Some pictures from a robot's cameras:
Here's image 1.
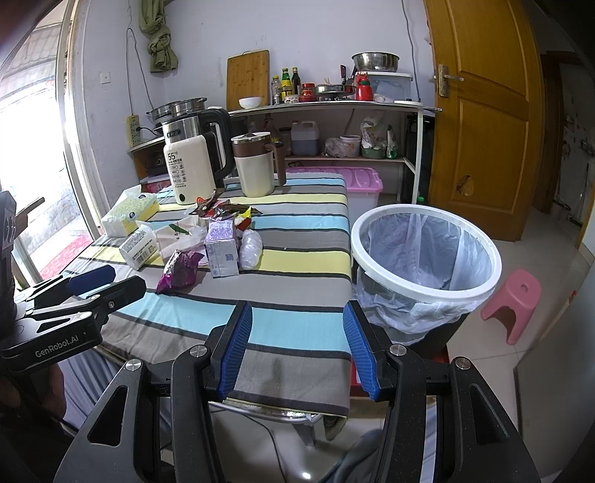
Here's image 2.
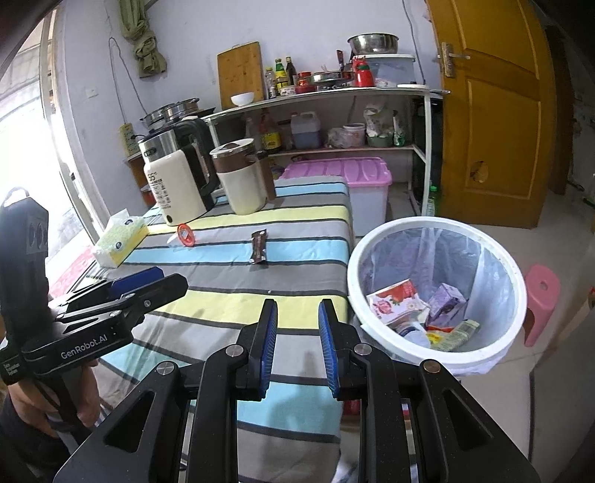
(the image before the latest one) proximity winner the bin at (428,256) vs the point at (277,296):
The point at (277,296).
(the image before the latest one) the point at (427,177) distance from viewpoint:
43.7 inches.
